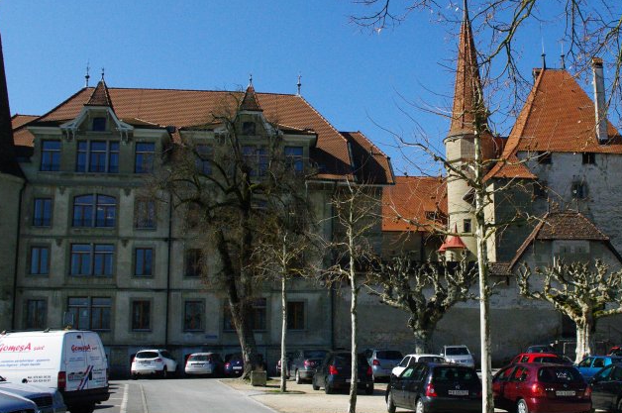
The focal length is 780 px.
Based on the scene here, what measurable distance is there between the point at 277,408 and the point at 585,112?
1603 cm

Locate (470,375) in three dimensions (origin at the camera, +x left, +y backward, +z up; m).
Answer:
(-3.97, -19.17, -4.22)

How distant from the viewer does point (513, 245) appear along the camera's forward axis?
165 feet

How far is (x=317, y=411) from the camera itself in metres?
21.8

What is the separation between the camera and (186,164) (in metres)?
37.3

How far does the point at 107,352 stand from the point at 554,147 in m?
30.7

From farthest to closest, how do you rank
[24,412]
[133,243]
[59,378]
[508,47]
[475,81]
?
[133,243]
[59,378]
[24,412]
[475,81]
[508,47]

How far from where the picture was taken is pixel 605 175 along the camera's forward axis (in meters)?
54.0

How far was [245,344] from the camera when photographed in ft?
122

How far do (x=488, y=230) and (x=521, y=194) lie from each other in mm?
42307

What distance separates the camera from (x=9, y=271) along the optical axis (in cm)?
4640

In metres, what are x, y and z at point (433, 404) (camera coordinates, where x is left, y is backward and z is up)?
(-2.96, -18.71, -4.79)

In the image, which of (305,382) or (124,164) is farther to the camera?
(124,164)

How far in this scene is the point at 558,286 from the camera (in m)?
44.3

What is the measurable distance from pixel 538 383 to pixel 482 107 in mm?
9358

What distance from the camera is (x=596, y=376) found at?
21.6 metres

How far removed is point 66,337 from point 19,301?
102 feet

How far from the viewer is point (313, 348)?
151 feet

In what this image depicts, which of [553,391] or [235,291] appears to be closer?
[553,391]

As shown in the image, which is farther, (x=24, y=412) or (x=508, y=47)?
(x=24, y=412)

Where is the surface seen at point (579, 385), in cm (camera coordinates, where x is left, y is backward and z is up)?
(-652, -1845, -436)

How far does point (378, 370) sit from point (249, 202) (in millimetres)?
9868

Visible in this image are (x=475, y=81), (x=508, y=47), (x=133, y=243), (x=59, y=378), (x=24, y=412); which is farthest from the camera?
(x=133, y=243)
